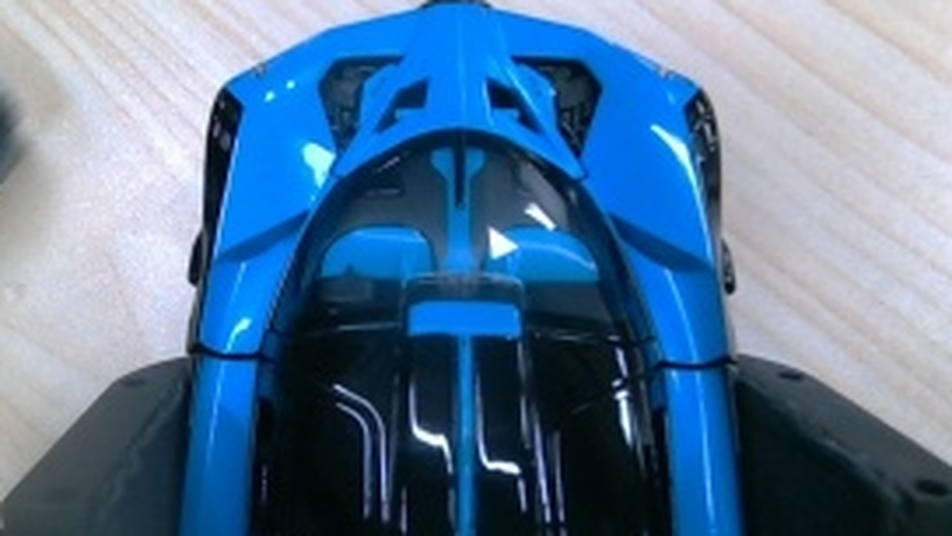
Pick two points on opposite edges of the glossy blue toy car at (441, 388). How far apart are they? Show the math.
True span ~ 5.4 cm
Edges: (194, 388), (729, 388)
Span in pixels = 729 - 194 = 535 px
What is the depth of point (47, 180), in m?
0.13
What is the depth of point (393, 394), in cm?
7.0
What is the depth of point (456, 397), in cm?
6.8
